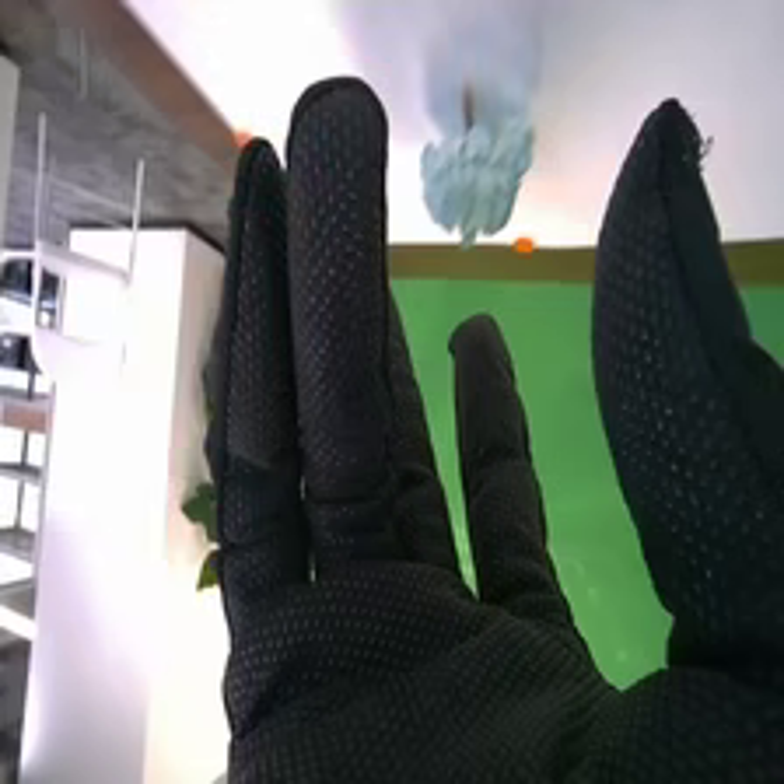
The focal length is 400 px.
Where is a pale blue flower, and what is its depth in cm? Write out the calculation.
Position in the image: (474, 173)
Endpoints: (421, 180), (519, 180)
Size in pixels = 519 − 421 = 98 px
Real size ≈ 3.7 cm
Distance = focal length × real size ÷ size in pixels = 400 × 3.7 ÷ 98 = 15.1 cm
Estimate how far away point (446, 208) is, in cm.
15.3
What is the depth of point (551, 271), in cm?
27.3
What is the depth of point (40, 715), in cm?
255.7
